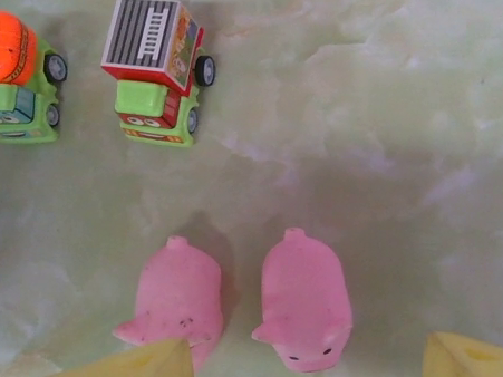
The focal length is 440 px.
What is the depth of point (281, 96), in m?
0.185
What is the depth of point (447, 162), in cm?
16.9
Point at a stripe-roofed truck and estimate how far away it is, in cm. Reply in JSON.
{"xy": [154, 54], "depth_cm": 15.6}
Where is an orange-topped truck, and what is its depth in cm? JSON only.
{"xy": [12, 65], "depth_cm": 17.2}
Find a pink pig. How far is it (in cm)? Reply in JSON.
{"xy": [308, 324], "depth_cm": 14.1}
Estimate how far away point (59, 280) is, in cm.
18.5
